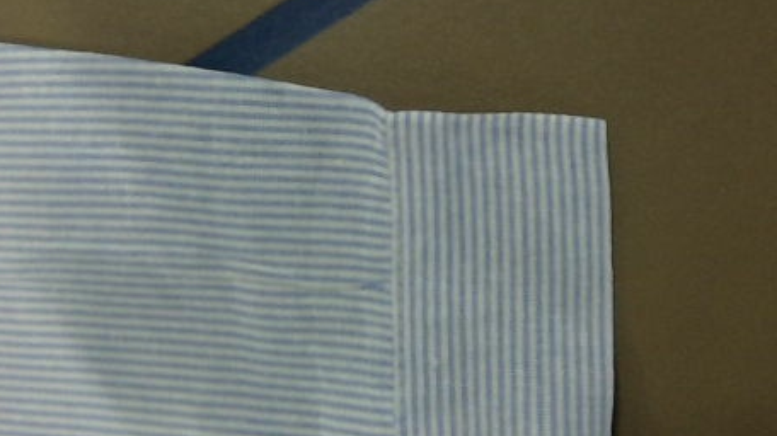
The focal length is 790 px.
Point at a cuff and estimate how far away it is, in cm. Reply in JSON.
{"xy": [505, 310], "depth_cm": 16.3}
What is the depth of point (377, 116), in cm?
16.6
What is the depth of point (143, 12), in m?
0.18
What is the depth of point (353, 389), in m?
0.17
